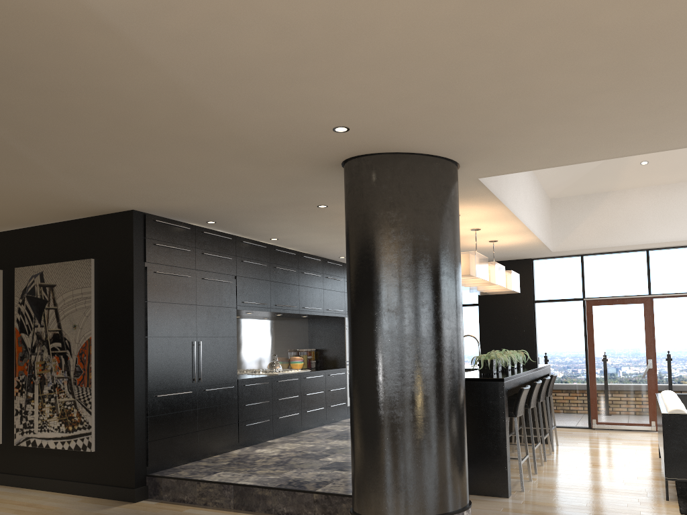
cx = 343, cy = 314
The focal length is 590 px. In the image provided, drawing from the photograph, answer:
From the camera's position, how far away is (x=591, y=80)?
3056mm

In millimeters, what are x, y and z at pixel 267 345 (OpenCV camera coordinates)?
(-1121, 463, 8721)

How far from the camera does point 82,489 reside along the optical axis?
5752 millimetres

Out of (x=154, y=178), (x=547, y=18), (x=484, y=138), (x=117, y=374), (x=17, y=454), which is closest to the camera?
(x=547, y=18)

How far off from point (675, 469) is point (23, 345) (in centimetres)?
637

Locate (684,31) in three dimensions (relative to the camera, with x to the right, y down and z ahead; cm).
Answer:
(149, -123, 259)

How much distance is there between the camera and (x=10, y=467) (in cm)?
627

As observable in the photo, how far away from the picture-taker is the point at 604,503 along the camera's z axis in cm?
506

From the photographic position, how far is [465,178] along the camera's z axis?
481cm

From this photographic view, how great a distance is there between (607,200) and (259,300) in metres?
5.30

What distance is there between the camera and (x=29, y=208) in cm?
546

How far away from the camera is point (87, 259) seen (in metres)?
5.81

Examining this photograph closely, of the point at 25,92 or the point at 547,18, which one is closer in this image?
the point at 547,18

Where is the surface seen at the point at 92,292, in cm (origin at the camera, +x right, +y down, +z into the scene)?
(-245, -22, 578)

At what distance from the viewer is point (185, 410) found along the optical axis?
6096 millimetres

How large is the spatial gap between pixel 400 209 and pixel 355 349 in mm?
1022

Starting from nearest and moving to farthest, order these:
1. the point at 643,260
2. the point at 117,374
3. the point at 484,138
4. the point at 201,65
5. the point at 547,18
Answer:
the point at 547,18, the point at 201,65, the point at 484,138, the point at 117,374, the point at 643,260

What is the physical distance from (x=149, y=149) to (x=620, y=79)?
2.86m

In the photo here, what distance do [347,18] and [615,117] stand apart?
200cm

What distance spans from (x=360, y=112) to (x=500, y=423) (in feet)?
10.4

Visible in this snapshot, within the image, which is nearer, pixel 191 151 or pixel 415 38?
pixel 415 38

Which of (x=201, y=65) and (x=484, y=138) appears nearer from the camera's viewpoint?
(x=201, y=65)

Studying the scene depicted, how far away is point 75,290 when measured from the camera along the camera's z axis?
5.87 m
